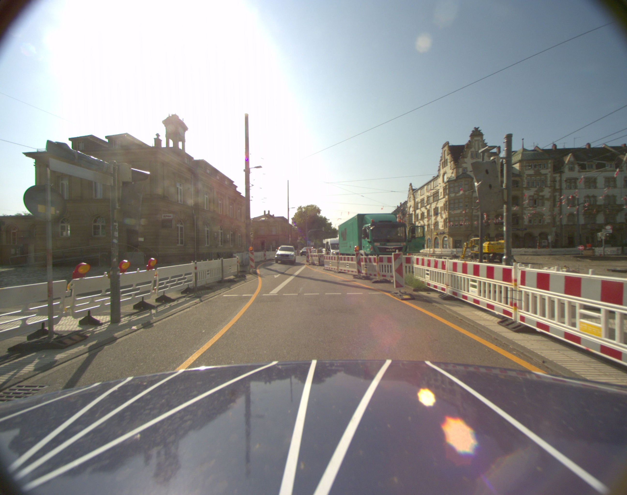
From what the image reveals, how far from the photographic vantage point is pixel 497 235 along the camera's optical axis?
146ft

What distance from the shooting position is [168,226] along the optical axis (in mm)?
19873

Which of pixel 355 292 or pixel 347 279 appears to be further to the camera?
pixel 347 279

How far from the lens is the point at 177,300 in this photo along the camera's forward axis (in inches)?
288

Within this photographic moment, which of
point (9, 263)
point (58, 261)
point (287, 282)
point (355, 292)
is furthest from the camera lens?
point (9, 263)

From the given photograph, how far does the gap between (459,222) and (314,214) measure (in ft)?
140

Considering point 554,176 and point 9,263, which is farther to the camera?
point 554,176

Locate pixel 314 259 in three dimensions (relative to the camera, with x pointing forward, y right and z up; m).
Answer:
(19.97, 0.00, -0.89)

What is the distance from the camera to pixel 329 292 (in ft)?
27.1

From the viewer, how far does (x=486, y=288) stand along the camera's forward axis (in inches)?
176

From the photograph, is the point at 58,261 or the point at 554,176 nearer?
the point at 58,261

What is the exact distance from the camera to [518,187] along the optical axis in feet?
138

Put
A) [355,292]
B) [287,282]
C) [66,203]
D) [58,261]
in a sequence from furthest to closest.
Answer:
[66,203], [58,261], [287,282], [355,292]

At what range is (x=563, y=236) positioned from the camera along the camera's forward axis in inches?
1714

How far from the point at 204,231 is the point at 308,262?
12725mm

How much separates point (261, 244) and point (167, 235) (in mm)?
47726

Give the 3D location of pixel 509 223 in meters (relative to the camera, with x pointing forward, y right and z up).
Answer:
(42.43, 37.47, 5.01)

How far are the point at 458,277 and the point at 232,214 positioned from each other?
3318 cm

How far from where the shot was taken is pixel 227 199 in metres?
31.5

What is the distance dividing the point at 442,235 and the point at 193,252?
50.5 metres

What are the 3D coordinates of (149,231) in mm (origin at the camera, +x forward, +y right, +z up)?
(19500, -14669, 1646)

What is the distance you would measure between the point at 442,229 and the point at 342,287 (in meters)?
50.6

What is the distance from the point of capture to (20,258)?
21317 mm
